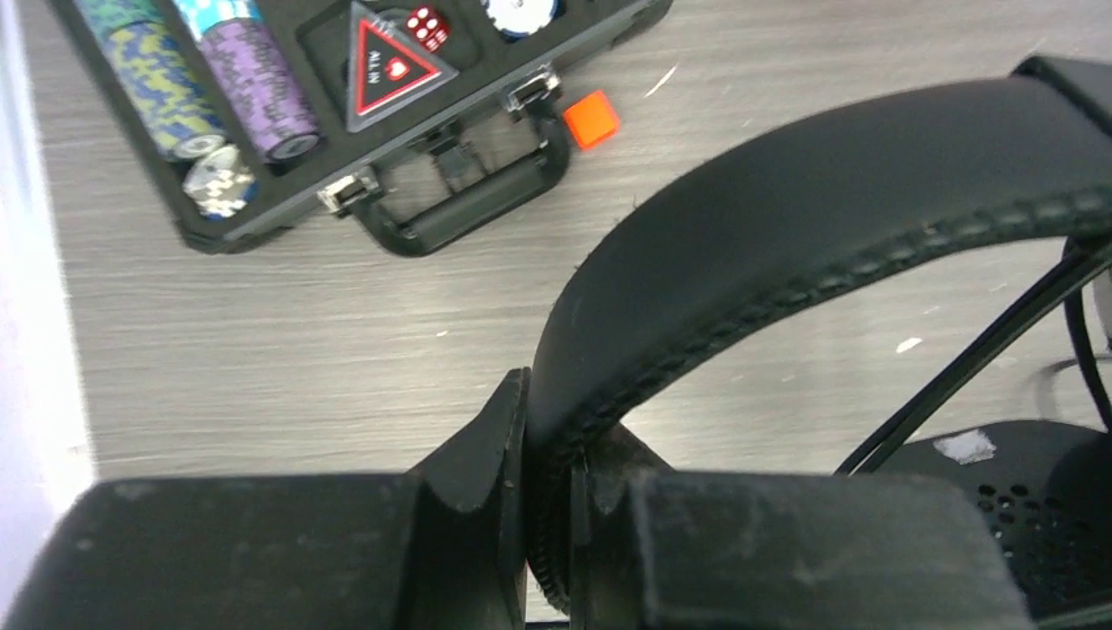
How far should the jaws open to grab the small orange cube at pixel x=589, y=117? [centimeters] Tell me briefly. My estimate is 2.9 centimeters.
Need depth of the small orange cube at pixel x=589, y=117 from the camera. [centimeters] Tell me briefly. Roughly 34.7 centimeters.
